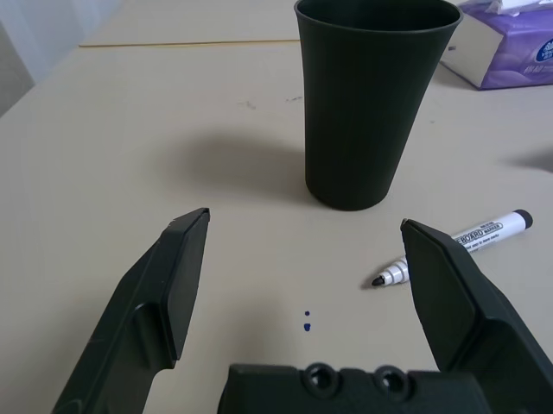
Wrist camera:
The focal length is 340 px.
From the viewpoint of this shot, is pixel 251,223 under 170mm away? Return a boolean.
false
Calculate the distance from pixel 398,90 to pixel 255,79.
271mm
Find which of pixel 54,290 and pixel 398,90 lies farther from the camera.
pixel 54,290
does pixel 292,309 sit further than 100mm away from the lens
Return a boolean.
true
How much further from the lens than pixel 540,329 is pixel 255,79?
236mm
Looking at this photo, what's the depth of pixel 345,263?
203mm
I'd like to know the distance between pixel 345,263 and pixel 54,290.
171mm
